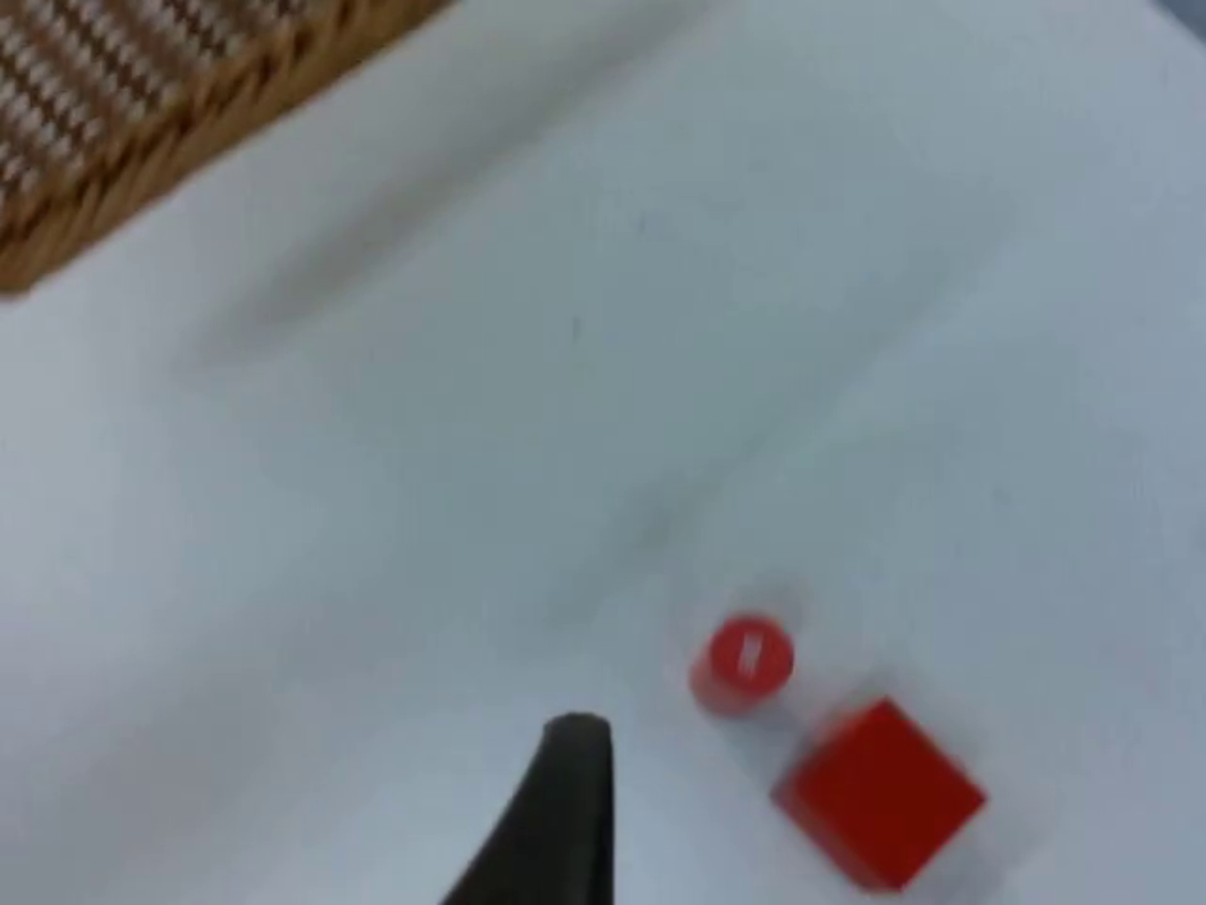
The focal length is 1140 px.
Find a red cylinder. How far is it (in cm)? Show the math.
Pixel: (747, 660)
Edge pixels: (713, 637), (771, 695)
Size in pixels = √((771 − 713)² + (695 − 637)²) = 82 px
True size ≈ 2.8 cm
Depth = focal length × true size / size in pixels = 1140 × 2.8 / 82 = 38.9 cm
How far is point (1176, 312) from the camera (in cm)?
50.3
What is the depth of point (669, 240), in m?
0.505
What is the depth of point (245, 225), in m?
0.501
